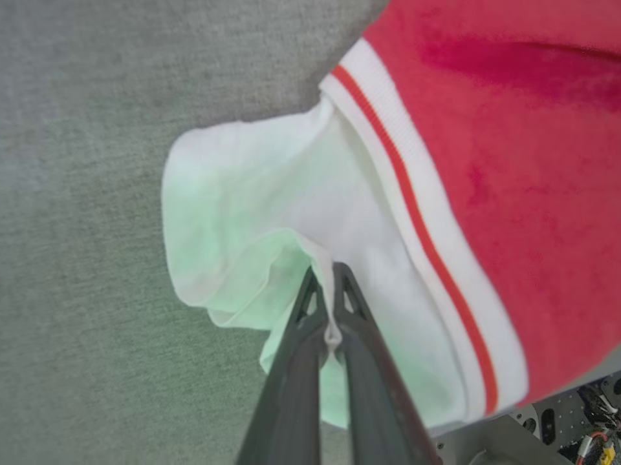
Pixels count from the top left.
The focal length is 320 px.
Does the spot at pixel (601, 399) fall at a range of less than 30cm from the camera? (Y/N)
N
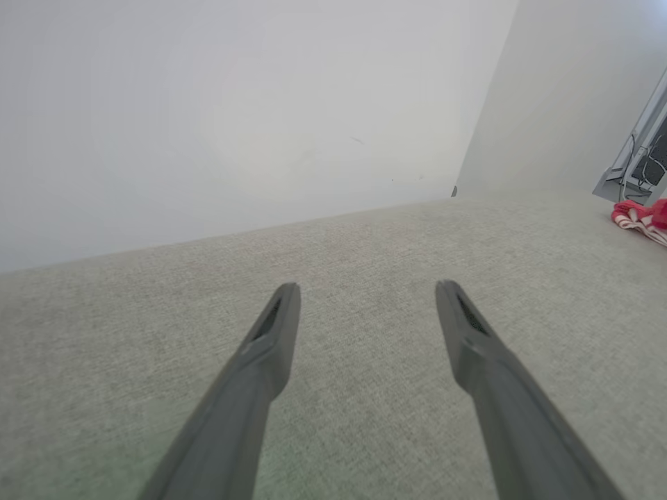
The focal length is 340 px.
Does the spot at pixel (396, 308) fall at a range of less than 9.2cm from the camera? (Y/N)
N
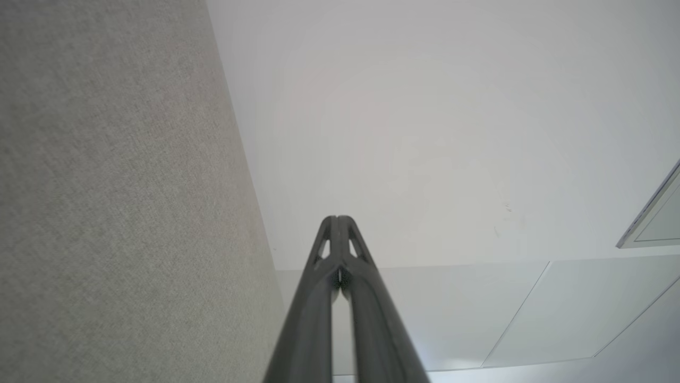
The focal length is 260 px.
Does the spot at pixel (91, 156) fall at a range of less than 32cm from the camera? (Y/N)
Y
